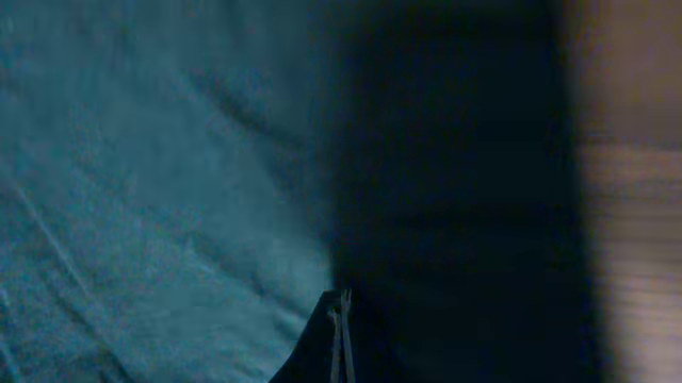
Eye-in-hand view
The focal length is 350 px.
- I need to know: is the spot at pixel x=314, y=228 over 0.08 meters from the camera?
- Yes
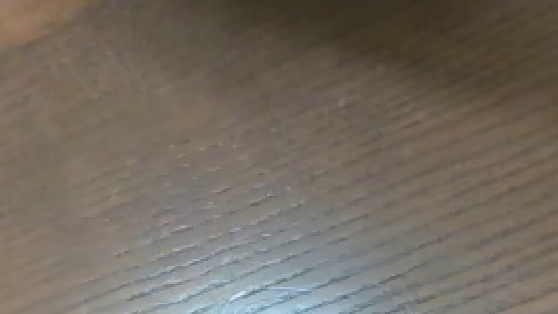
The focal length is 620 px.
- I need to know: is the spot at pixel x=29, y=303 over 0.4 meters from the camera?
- No
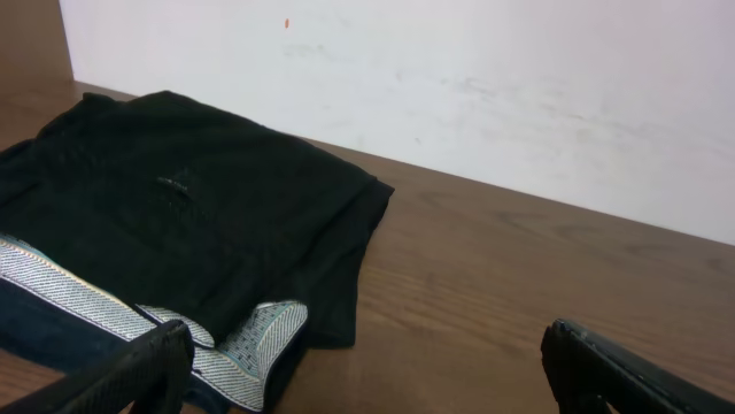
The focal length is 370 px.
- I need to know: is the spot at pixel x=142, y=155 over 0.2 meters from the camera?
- Yes
